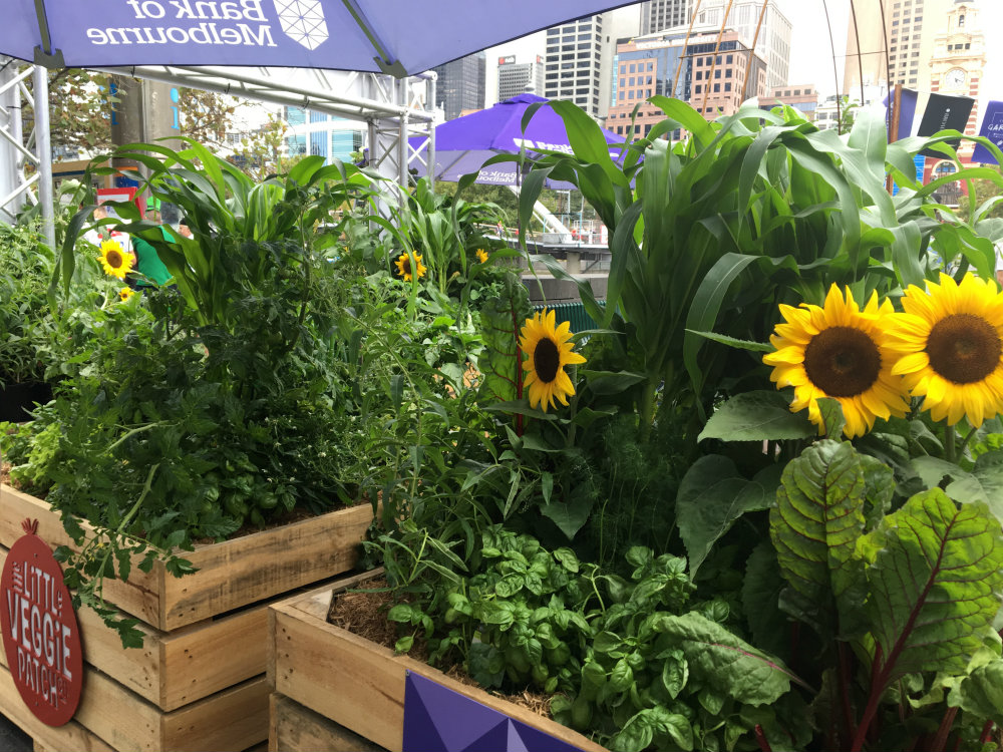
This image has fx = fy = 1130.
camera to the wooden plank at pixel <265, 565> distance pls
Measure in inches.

99.4 in

